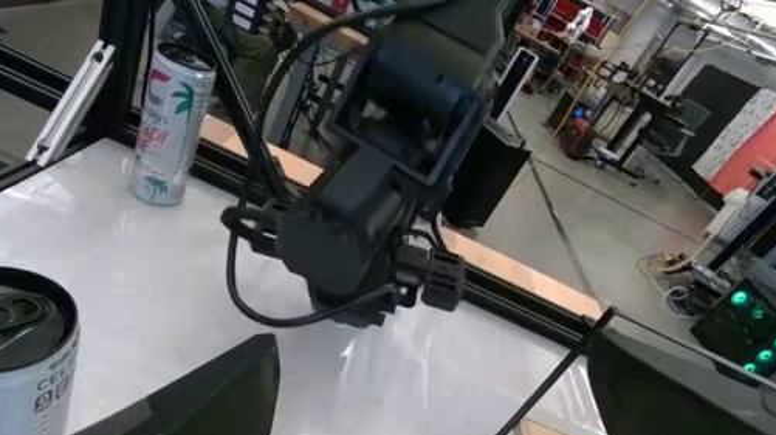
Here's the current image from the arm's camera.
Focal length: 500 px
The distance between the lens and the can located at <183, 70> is 45.5 cm.
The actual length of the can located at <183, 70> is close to 16.0 cm.
